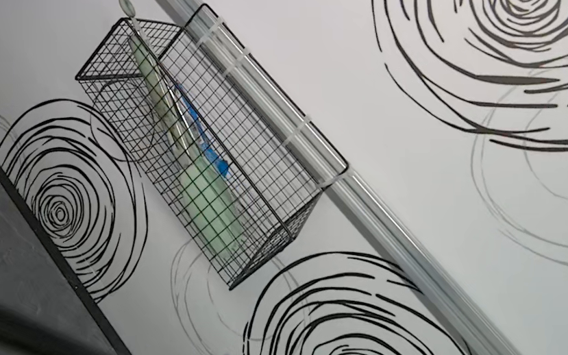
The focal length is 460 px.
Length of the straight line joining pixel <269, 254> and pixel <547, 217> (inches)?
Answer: 11.8 inches
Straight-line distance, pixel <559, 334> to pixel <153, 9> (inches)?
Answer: 23.7 inches
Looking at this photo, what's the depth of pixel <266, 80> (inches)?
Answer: 21.9 inches
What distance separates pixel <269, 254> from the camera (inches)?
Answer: 23.8 inches
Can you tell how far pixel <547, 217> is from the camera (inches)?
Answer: 21.7 inches
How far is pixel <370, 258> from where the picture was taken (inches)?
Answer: 24.1 inches
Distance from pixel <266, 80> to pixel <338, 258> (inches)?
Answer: 9.1 inches
